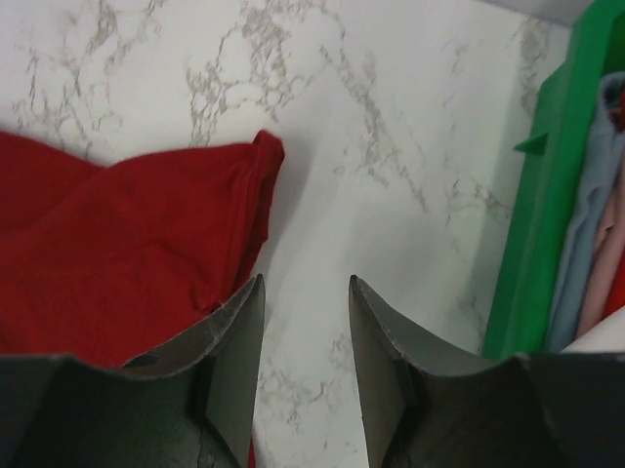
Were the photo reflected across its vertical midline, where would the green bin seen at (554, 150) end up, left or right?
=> left
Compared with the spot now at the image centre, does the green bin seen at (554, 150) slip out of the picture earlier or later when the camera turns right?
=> later
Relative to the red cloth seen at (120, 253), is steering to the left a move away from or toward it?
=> toward
